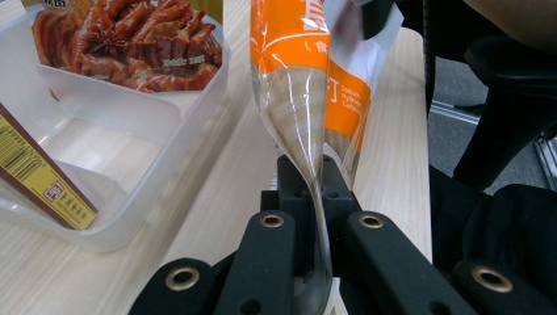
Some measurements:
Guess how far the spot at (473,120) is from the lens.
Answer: About 133.9 cm.
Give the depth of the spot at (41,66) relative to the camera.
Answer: About 24.3 cm.
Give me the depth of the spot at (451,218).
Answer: About 33.6 cm.
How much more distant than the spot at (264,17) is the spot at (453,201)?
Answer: About 24.7 cm.
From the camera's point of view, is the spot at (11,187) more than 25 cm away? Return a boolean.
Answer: False
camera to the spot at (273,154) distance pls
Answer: About 28.2 cm.
